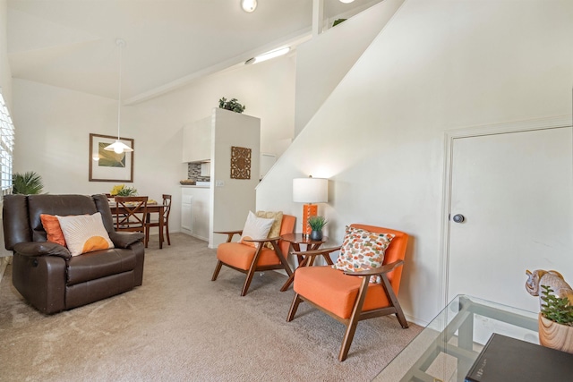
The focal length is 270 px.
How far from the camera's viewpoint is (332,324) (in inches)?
85.4

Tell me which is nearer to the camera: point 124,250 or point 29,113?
point 124,250

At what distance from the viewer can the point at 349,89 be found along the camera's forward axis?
105 inches

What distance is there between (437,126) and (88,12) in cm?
420

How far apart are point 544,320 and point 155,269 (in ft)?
11.9

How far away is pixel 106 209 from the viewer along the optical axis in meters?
3.08

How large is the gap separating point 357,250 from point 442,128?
3.82 feet

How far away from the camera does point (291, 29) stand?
4.44 metres

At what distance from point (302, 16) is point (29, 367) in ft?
16.2

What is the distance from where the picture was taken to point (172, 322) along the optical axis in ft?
7.02

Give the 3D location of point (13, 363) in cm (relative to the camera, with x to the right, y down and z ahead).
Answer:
(-163, 103, 160)

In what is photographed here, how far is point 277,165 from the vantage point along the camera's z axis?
11.5 ft

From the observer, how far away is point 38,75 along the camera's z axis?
405cm

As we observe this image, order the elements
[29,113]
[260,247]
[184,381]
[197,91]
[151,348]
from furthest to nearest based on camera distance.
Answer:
[197,91] → [29,113] → [260,247] → [151,348] → [184,381]

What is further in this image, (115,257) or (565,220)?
(115,257)

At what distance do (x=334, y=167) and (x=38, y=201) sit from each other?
9.69 feet

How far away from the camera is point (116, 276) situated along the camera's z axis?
2557mm

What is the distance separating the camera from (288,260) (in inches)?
126

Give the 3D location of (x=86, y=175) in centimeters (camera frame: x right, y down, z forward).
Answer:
(-358, -27, 478)

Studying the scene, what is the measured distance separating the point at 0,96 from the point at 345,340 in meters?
3.76

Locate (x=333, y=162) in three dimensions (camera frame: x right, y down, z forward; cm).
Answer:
(50, -30, 283)

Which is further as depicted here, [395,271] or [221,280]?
[221,280]

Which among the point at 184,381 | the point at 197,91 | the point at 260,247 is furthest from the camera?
the point at 197,91
